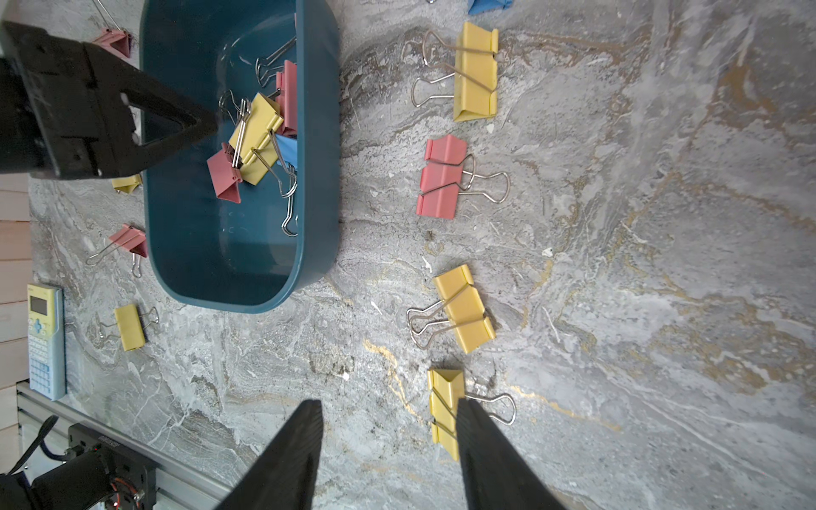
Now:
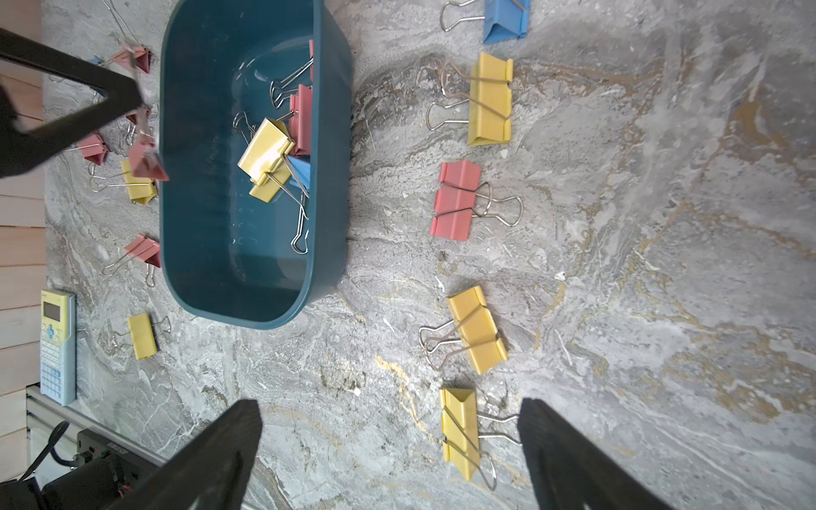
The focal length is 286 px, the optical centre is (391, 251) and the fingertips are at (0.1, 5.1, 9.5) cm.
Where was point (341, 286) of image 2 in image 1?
[328, 270]
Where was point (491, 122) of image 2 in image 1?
[477, 94]
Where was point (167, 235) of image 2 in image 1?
[149, 220]
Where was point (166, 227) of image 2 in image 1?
[148, 213]
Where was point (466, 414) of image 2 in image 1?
[454, 394]
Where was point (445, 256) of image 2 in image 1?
[432, 235]
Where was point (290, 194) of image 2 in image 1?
[278, 177]
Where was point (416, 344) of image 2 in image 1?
[404, 327]
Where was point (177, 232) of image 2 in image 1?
[160, 218]
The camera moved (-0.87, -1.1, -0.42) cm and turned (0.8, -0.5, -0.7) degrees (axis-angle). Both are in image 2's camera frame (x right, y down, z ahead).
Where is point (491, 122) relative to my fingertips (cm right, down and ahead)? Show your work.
In image 1: (477, 94)
Lens distortion: small, but non-square pixels can throw off triangulation
Depth by eye ≈ 18.9 cm
Right of the camera ≈ 6.7 cm
Down from the camera ≈ -8.0 cm
Offset = (right, down, depth) − fingertips = (6.7, -8.0, 18.9) − (0.1, 5.1, 9.5) = (6.6, -13.1, 9.4) cm
Between the fingers? no
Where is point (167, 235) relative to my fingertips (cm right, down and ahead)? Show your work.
In image 1: (149, 220)
Lens distortion: small, but non-square pixels can throw off triangulation
Depth by eye ≈ 24.5 cm
Right of the camera = (x − centre x) × depth / focal length = (167 − 391) × 24.5 / 286 = -19.2 cm
Down from the camera = (y − centre y) × depth / focal length = (235 − 251) × 24.5 / 286 = -1.4 cm
Offset = (right, down, depth) − fingertips = (-19.2, -1.4, 24.5) − (0.1, 5.1, 9.5) = (-19.3, -6.5, 15.0) cm
Between the fingers? no
